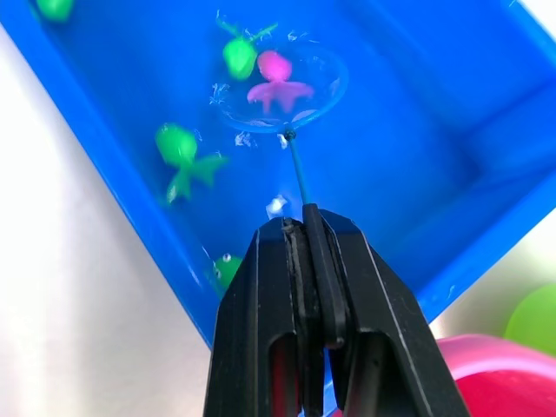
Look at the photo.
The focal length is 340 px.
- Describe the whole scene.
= A black gripper reaches over a blue bin on a pale surface, holding the thin handle of a small round blue net or scoop. Small green and pink fish-shaped toys are in the bin, with the pink one at the scoop. Parts of a pink container and a bright green round object show at the lower right.
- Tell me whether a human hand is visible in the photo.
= No, none is visible.
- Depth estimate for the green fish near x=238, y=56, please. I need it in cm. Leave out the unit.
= 17
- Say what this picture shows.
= A black gripper holds a small blue scoop over a blue bin containing green and pink fish-shaped toys.
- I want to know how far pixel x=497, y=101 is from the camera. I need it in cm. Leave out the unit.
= 18
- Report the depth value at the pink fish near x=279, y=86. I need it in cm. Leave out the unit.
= 18
